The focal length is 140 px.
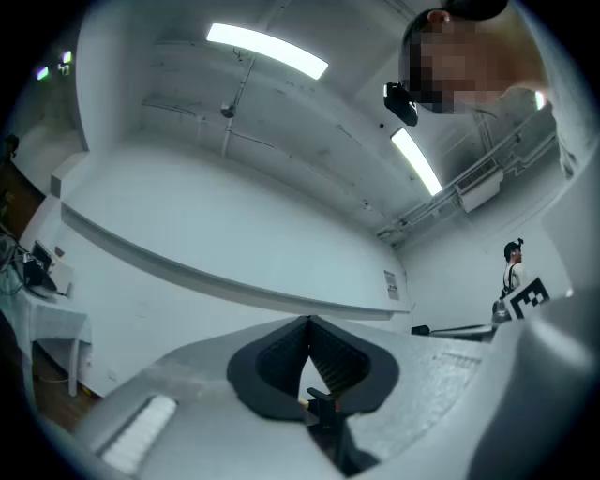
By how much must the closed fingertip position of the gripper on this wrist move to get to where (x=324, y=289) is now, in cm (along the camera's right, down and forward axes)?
(24.4, 48.3, 142.9)

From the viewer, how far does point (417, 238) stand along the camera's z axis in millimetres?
2698

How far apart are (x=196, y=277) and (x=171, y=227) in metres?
0.508

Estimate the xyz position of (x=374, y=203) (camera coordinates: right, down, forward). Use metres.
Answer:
(1.331, -0.703, 2.403)

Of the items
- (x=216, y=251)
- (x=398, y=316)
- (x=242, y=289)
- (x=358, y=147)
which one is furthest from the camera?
(x=398, y=316)

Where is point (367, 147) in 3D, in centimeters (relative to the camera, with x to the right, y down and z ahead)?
(89.8, -131.6, 165.7)

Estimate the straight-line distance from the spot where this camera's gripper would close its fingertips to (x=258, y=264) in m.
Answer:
1.255

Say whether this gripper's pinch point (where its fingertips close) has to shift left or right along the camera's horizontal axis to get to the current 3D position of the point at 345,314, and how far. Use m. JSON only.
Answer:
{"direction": "right", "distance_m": 0.559}

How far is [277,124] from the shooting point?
1.517m

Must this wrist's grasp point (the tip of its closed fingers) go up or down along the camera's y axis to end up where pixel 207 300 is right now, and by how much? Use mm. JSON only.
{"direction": "down", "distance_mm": 451}

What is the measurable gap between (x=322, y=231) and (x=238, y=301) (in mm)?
1390

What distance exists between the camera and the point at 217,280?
115.3 centimetres

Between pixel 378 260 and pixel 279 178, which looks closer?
pixel 279 178

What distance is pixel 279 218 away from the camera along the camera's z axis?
168.1cm

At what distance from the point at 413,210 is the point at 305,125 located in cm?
239.7

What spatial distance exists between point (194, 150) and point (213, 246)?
151.3 cm

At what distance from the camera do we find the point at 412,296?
8.042 ft

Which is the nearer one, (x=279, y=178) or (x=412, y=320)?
(x=279, y=178)

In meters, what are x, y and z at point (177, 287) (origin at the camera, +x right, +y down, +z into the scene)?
(-1.056, 0.386, 0.937)

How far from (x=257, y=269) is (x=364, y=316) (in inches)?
66.23

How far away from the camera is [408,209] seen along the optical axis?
7.780 feet

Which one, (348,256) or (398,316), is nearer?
(348,256)

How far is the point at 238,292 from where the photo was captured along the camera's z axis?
47.52 inches

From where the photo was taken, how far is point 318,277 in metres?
1.564

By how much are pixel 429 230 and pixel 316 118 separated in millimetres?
3103

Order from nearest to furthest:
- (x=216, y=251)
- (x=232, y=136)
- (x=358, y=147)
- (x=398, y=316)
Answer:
(x=216, y=251), (x=232, y=136), (x=358, y=147), (x=398, y=316)

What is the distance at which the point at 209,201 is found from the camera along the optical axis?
1.299m
